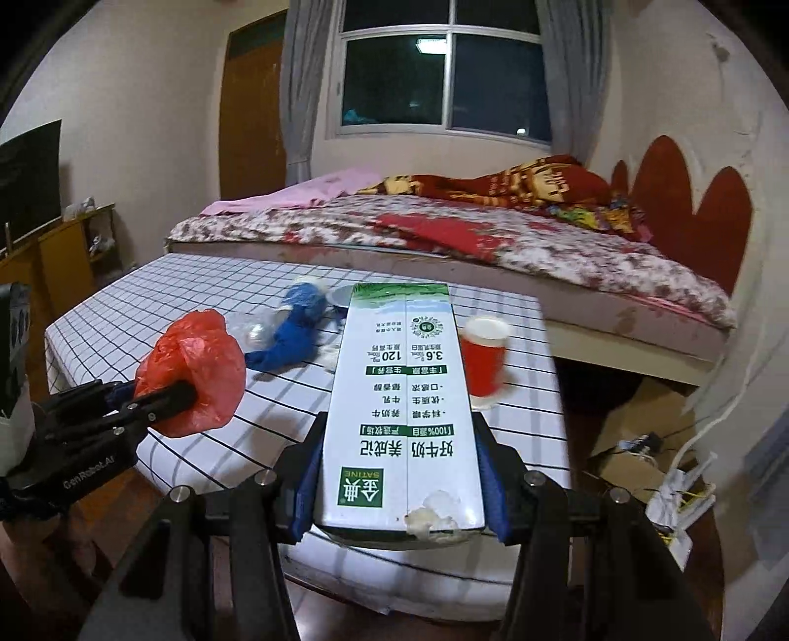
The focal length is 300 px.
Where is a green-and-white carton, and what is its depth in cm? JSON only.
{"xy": [398, 470], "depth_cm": 9.0}
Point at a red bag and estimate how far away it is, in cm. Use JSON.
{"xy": [196, 350], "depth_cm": 15.7}
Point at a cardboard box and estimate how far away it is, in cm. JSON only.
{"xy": [634, 417], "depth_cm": 74.4}
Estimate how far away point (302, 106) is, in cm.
165.6
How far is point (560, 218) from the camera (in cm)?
117.0
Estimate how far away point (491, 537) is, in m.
0.185
